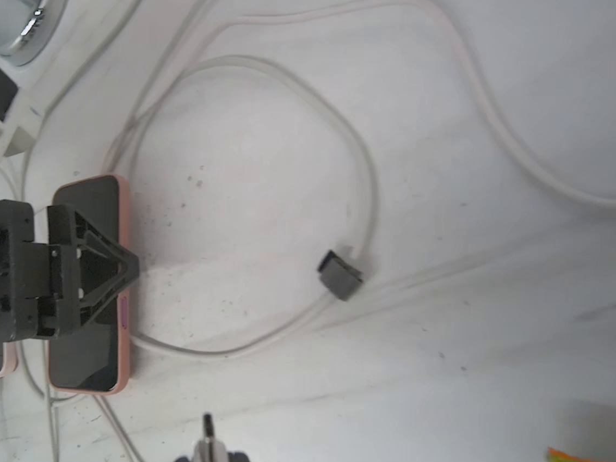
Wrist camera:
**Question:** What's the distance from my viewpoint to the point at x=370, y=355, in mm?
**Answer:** The camera is 191mm from the point at x=370, y=355.

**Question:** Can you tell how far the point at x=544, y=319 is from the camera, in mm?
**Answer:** The camera is 174mm from the point at x=544, y=319.

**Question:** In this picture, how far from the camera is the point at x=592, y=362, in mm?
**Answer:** It's about 167mm away.

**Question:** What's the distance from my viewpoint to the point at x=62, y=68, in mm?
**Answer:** The point at x=62, y=68 sits about 340mm away.

